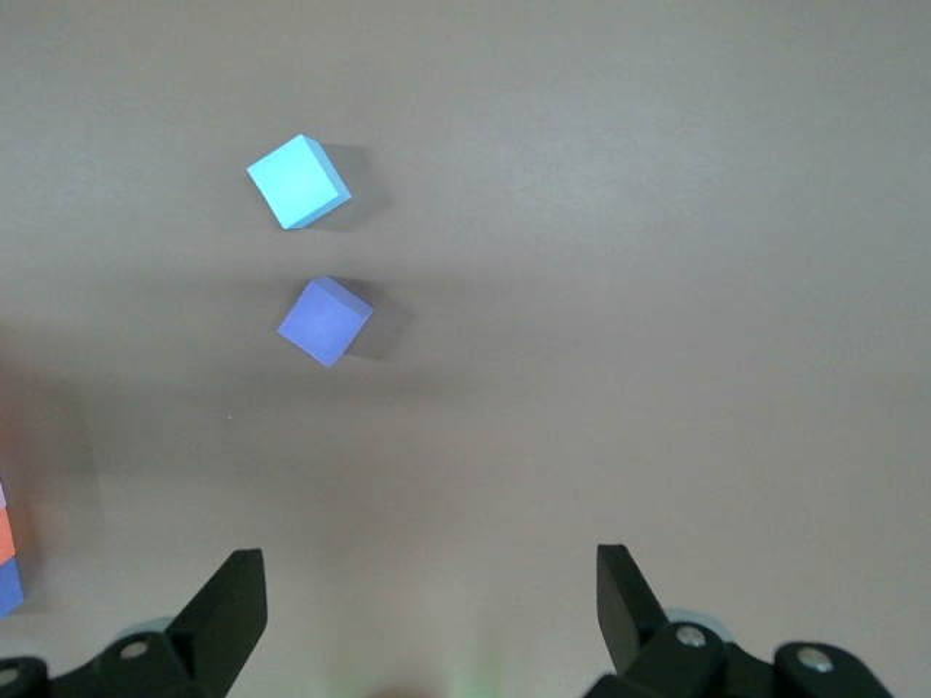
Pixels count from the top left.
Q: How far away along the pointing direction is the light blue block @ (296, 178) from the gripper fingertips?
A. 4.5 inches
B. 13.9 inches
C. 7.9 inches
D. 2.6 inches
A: B
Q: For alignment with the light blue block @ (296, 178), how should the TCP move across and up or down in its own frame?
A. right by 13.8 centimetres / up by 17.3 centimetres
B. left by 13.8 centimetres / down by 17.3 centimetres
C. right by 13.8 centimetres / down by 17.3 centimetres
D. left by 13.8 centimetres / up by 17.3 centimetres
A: D
